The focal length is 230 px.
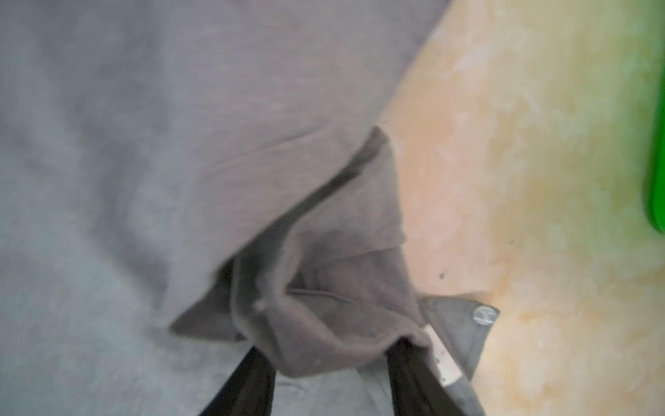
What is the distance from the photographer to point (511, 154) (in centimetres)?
13.8

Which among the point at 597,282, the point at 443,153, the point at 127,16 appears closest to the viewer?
the point at 127,16

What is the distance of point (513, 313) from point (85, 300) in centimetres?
22.3

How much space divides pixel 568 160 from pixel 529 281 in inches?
2.99

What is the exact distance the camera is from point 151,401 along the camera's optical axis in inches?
4.05

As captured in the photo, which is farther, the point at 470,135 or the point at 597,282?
the point at 597,282

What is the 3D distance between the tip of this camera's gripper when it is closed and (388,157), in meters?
0.085

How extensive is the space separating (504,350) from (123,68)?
23.9 cm

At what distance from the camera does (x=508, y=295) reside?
14.6 cm

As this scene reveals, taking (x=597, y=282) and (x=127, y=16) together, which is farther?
(x=597, y=282)

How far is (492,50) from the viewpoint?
130mm

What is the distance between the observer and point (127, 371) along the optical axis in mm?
100

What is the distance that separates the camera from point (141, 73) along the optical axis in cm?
8.5

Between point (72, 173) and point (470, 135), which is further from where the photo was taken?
point (470, 135)

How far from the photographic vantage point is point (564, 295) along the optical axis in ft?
0.511

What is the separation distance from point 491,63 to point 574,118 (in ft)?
0.223

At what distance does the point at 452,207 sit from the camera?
0.437ft

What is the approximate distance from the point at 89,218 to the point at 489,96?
0.197 metres

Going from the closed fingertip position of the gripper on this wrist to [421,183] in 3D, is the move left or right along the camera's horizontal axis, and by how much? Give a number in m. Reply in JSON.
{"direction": "right", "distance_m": 0.051}

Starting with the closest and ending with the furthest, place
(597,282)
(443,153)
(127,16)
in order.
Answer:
(127,16)
(443,153)
(597,282)

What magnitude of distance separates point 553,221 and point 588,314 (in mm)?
73

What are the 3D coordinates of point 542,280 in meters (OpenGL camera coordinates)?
(0.138, -0.044, -0.151)

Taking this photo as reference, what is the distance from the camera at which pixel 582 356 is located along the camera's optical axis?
164 mm

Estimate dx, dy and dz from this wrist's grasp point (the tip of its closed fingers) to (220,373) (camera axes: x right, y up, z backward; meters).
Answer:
(-0.051, -0.022, -0.015)

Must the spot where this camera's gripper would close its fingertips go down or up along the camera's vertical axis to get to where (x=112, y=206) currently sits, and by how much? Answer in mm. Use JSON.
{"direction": "up", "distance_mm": 51}

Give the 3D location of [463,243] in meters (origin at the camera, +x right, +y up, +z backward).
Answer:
(0.078, -0.019, -0.137)

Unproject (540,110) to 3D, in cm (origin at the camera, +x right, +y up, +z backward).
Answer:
(12.6, 5.6, -14.0)
